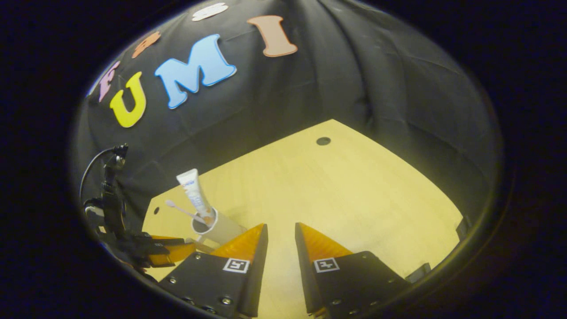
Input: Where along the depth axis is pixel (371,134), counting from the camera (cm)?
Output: 65.1cm
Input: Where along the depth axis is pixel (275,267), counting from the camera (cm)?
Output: 19.9cm
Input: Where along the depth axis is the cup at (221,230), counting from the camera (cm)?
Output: 21.2cm
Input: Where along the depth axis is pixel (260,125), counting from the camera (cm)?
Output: 57.8cm
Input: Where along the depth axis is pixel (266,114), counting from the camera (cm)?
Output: 55.8cm
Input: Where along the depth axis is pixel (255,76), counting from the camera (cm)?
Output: 44.4cm
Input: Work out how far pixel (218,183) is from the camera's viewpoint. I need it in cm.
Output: 48.2cm
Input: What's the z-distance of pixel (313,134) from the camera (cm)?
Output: 56.1cm
